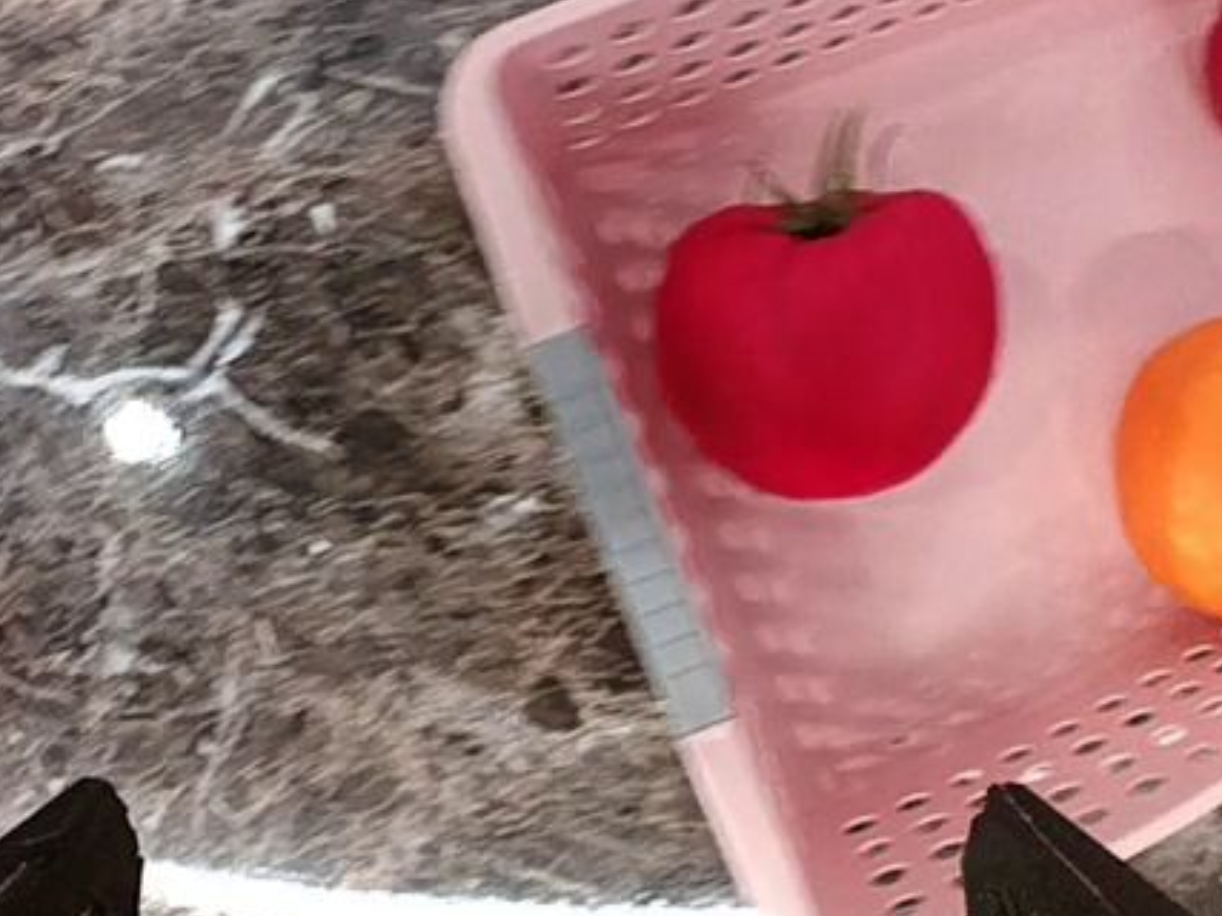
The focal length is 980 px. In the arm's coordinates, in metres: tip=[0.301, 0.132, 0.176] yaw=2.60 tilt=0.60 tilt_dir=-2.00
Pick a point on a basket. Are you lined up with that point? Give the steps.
Basket: pixel (954, 634)
Where the gripper would land if it went straight down: (605, 642)
Gap right in the image ≈ 0.096 m
Gap up in the image ≈ -0.001 m
Image right, in the arm's axes = (cos(yaw), sin(yaw)) = (cos(2.60), sin(2.60)) = (-0.857, 0.516)
Image up, in the arm's axes = (-sin(yaw), cos(yaw)) = (-0.516, -0.857)
Move = gap right × image right + gap up × image up = 0.096 × (-0.857, 0.516) + (-0.001) × (-0.516, -0.857) = (-0.082, 0.050) m
New position = tip + move = (0.301, 0.132) + (-0.082, 0.050) = (0.219, 0.182) m
Length of the move = √((-0.082)² + 0.050²) = 0.096 m
Lined up (within 0.02 m)? 0.096 ≥ 0.02, so no
